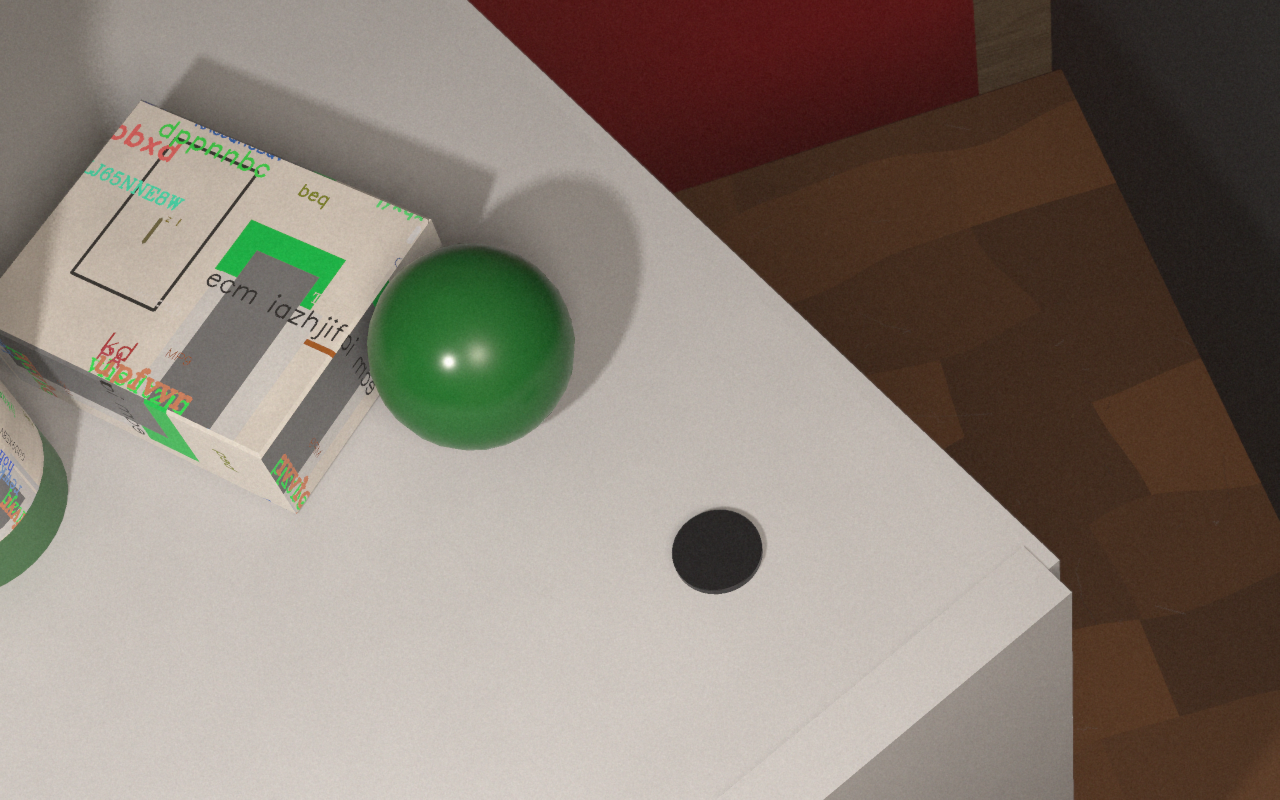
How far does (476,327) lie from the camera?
48.7 cm

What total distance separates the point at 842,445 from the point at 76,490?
0.595ft

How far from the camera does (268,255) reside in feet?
1.725

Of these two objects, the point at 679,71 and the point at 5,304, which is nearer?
the point at 5,304

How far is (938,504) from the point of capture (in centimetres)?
49.6

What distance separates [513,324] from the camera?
0.489 meters

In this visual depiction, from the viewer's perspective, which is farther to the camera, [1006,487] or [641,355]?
[1006,487]

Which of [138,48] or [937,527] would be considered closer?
[937,527]

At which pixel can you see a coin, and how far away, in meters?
(717, 551), 0.497 meters

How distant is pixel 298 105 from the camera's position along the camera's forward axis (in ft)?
1.917

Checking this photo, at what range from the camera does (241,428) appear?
1.650 ft

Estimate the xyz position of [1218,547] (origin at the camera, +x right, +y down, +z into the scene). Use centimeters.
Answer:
(21.0, 5.4, 82.2)

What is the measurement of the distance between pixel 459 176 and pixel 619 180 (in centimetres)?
4.1

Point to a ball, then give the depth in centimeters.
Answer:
(471, 346), 48.6 centimeters

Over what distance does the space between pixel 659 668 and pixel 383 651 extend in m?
0.062

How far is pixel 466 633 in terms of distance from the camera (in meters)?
0.500

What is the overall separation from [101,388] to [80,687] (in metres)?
0.068

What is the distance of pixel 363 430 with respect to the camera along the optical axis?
531 mm

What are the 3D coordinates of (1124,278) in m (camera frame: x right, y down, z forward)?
(0.189, -0.047, 0.885)
